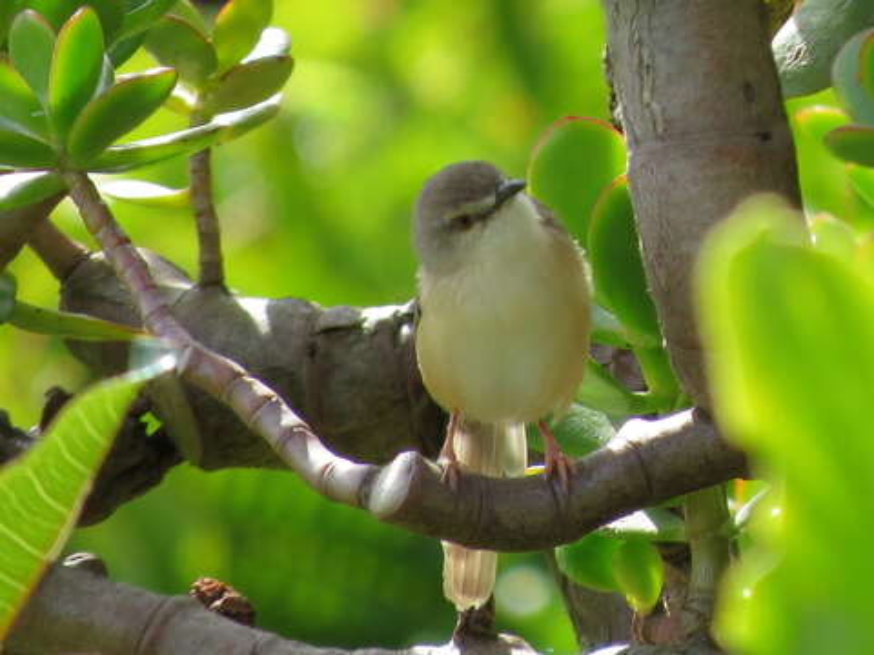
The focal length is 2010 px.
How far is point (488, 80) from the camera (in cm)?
75.2
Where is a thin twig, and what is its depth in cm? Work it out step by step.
Pixel: (206, 219)
Edge pixels: (199, 153), (213, 284)
Size in pixels = √((213 − 199)² + (284 − 153)²) = 132 px
Physical size ≈ 3.2 cm
Depth = focal length × physical size / size in pixels = 2010 × 3.2 / 132 = 48.7 cm
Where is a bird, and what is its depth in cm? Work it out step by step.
Pixel: (494, 335)
Edge pixels: (487, 601), (490, 164)
Size in pixels = √((490 − 487)² + (601 − 164)²) = 437 px
Physical size ≈ 11.6 cm
Depth = focal length × physical size / size in pixels = 2010 × 11.6 / 437 = 53.4 cm
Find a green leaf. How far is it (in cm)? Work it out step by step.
Pixel: (184, 141)
Edge pixels: (90, 168), (277, 110)
Size in pixels = √((277 − 90)² + (168 − 110)²) = 196 px
Physical size ≈ 4.1 cm
Depth = focal length × physical size / size in pixels = 2010 × 4.1 / 196 = 42.0 cm
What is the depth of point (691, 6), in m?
0.365
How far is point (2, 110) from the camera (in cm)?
40.7
